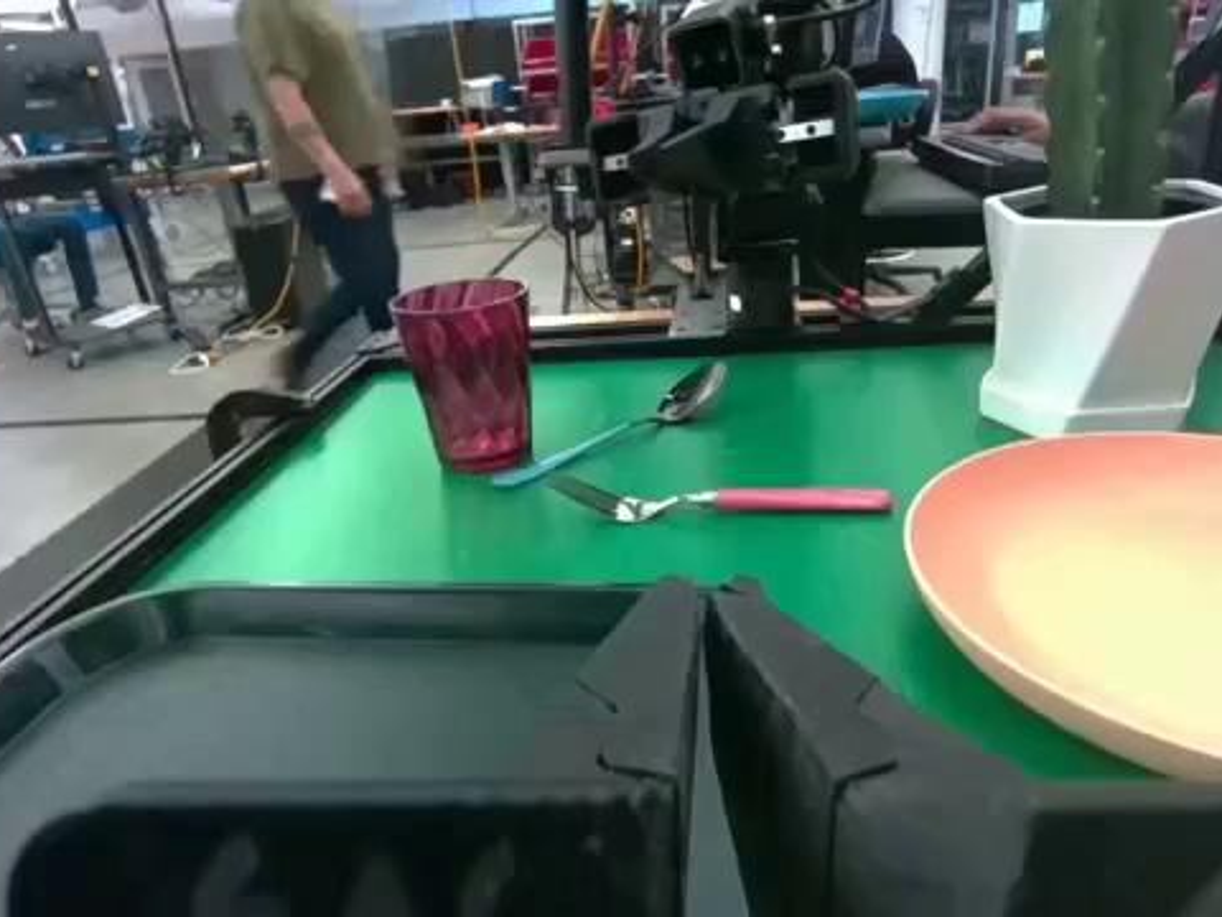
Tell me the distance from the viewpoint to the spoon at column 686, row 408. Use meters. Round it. 0.56 meters or so.
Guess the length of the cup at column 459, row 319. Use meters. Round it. Estimated 0.12 meters.
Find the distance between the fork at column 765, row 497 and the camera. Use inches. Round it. The fork at column 765, row 497 sits about 18 inches away.
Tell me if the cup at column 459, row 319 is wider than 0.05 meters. Yep
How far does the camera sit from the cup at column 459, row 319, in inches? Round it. Roughly 18 inches.
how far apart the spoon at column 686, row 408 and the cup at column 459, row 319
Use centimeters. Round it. Roughly 18 centimeters in a straight line.
